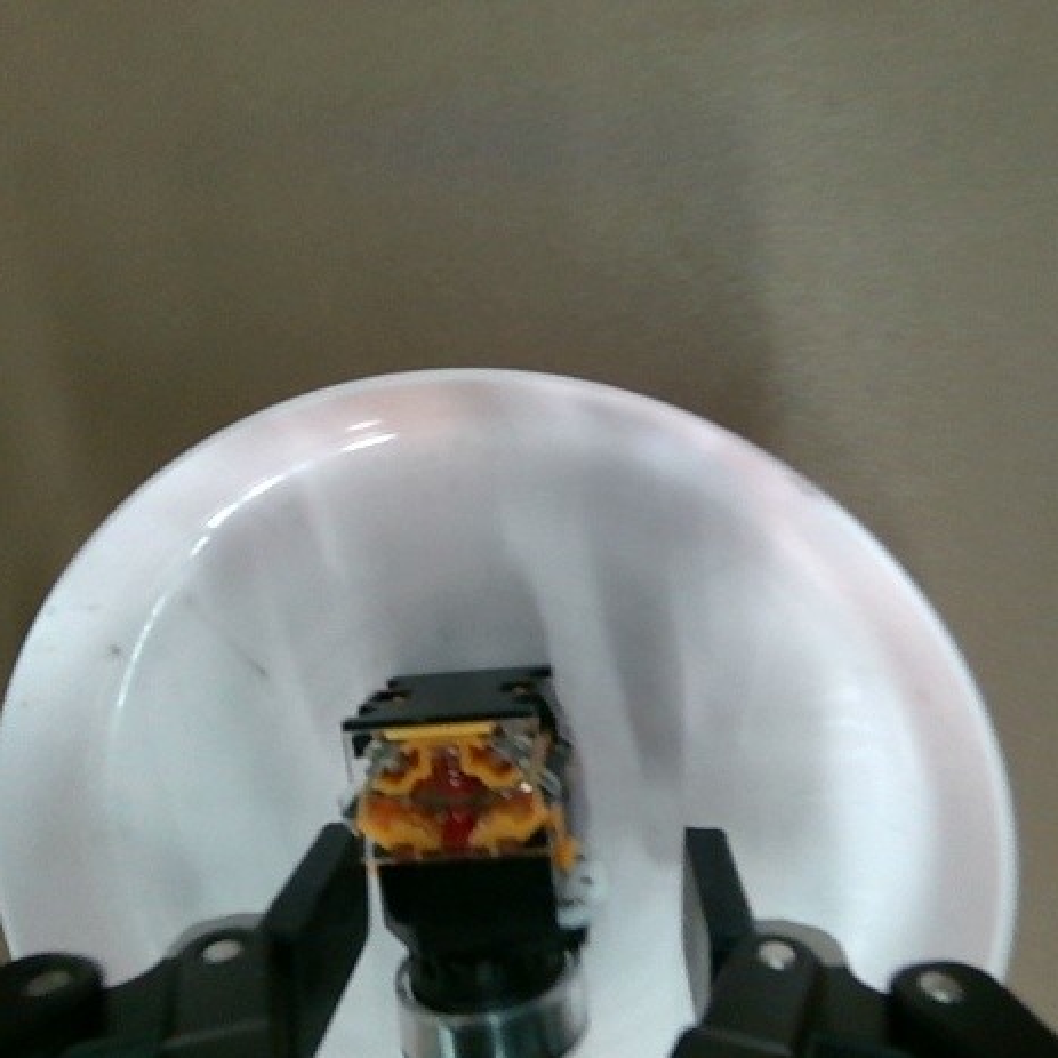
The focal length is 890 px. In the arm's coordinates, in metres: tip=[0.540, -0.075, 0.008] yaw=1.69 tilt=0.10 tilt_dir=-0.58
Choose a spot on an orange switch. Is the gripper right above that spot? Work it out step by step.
Orange switch: pixel (458, 823)
Where the gripper would land: (530, 874)
Error right in the image ~ -0.010 m
Error up in the image ~ 0.017 m
Image right, in the arm's axes = (cos(yaw), sin(yaw)) = (cos(1.69), sin(1.69)) = (-0.119, 0.993)
Image up, in the arm's axes = (-sin(yaw), cos(yaw)) = (-0.993, -0.119)
Move = error right * image right + error up * image up = -0.010 * (-0.119, 0.993) + 0.017 * (-0.993, -0.119) = (-0.016, -0.012) m
Target = tip + move = (0.540, -0.075) + (-0.016, -0.012) = (0.524, -0.087) m
Distance to move = sqrt((-0.016)**2 + (-0.012)**2) = 0.02000 m
Lined up (within 0.02 m)? 0.02000 >= 0.02, so no
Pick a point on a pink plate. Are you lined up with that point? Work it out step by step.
Pink plate: pixel (812, 595)
Where the gripper would land: (530, 874)
Error right in the image ~ 0.051 m
Error up in the image ~ 0.051 m
Image right, in the arm's axes = (cos(yaw), sin(yaw)) = (cos(1.69), sin(1.69)) = (-0.119, 0.993)
Image up, in the arm's axes = (-sin(yaw), cos(yaw)) = (-0.993, -0.119)
Move = error right * image right + error up * image up = 0.051 * (-0.119, 0.993) + 0.051 * (-0.993, -0.119) = (-0.057, 0.045) m
Target = tip + move = (0.540, -0.075) + (-0.057, 0.045) = (0.483, -0.030) m
Distance to move = sqrt((-0.057)**2 + 0.045**2) = 0.073 m
Lined up (within 0.02 m)? 0.073 >= 0.02, so no
